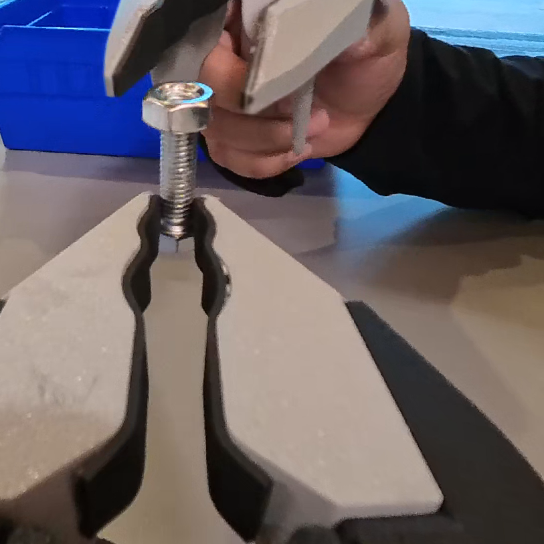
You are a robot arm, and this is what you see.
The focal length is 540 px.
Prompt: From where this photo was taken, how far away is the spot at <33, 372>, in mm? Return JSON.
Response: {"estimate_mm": 76}

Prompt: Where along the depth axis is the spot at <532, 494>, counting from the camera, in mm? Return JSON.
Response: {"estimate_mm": 73}

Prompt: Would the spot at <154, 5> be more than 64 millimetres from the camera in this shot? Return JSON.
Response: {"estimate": true}

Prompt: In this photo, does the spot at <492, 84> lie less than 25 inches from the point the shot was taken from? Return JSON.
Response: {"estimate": true}

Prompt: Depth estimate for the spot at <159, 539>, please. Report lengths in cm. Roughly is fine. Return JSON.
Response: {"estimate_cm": 19}

